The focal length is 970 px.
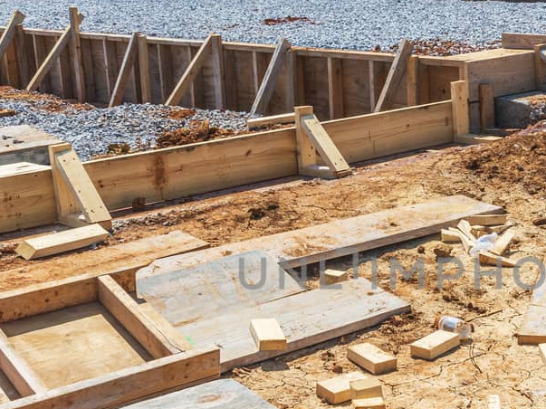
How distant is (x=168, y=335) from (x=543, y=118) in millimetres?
5584

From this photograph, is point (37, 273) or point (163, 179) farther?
point (163, 179)

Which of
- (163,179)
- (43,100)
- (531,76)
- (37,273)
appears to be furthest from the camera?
(43,100)

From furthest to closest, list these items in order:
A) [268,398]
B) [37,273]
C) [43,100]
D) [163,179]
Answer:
[43,100] → [163,179] → [37,273] → [268,398]

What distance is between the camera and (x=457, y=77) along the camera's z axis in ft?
32.2

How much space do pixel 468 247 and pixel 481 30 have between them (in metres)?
7.63

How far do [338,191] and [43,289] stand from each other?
3.21m

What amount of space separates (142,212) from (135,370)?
3.50 m

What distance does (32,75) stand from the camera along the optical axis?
16420mm

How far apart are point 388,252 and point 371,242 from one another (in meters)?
0.16

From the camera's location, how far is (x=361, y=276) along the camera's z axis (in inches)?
247

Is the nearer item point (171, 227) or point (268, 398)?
point (268, 398)

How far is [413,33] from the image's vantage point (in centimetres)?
1368

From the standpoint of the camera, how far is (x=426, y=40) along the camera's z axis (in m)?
12.9

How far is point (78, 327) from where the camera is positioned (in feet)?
17.3

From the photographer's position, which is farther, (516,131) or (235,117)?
(235,117)

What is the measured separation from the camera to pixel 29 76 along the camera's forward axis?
16460 mm

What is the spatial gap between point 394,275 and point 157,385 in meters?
2.24

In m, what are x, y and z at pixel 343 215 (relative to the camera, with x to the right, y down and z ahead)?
(0.54, 0.09, 7.39)

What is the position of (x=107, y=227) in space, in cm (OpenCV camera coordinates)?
(-116, 18, 728)

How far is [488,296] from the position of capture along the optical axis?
589cm

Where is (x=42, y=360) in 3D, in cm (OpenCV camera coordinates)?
(-111, 77, 495)

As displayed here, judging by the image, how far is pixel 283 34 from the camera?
49.0ft
